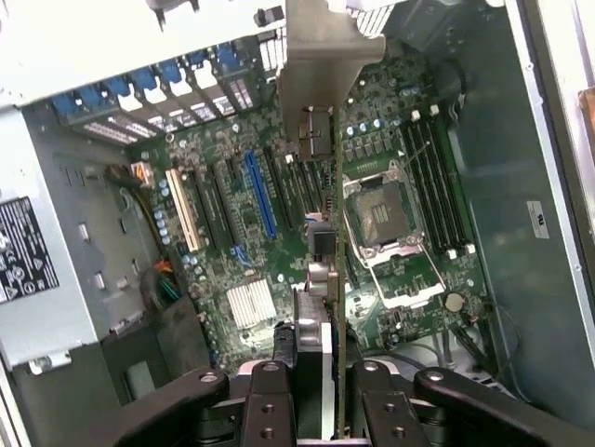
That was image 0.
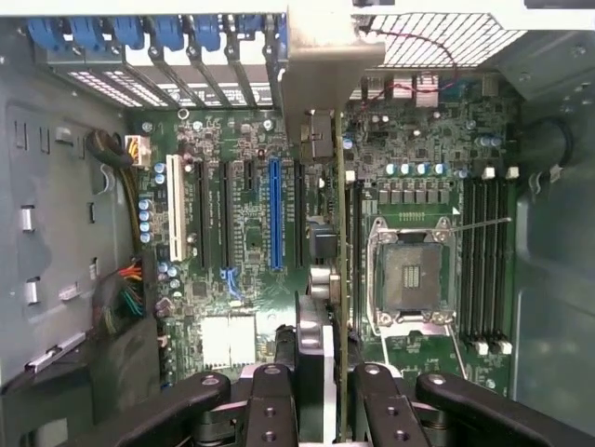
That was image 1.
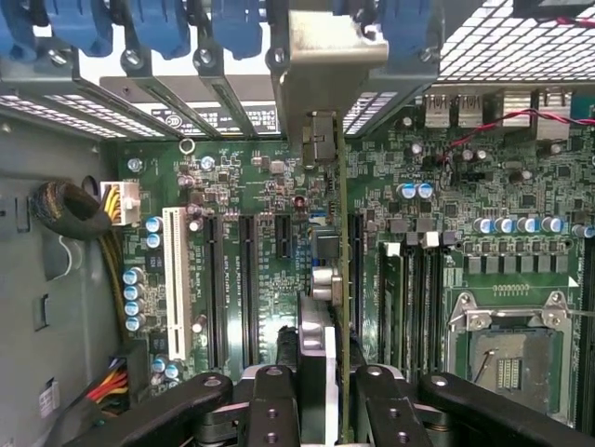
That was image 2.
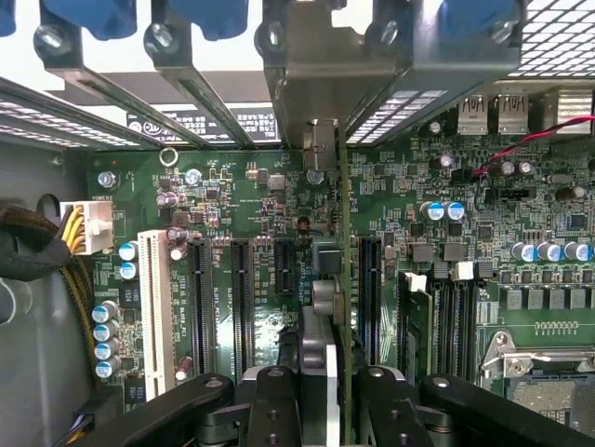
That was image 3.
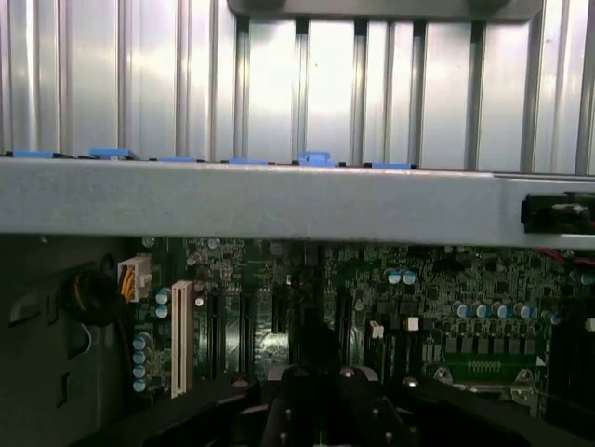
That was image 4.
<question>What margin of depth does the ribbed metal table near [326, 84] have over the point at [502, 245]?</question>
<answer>16.1 cm farther.</answer>
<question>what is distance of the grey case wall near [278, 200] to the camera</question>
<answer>Roughly 8.1 cm.</answer>
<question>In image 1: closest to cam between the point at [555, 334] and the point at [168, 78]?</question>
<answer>It looks like the point at [168, 78] is nearer.</answer>
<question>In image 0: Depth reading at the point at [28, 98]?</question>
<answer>Maybe 23.5 cm.</answer>
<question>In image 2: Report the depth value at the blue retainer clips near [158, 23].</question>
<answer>Around 8.7 cm.</answer>
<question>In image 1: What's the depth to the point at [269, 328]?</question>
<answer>I'd say 31.6 cm.</answer>
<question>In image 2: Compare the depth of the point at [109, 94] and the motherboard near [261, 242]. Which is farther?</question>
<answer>Farther: the motherboard near [261, 242]</answer>
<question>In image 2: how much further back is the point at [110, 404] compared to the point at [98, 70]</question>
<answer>Close to 8.6 cm.</answer>
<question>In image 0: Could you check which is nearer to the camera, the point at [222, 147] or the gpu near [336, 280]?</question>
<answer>The gpu near [336, 280] is closer.</answer>
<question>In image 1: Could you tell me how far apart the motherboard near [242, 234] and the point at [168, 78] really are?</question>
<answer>It comes to 13.3 cm.</answer>
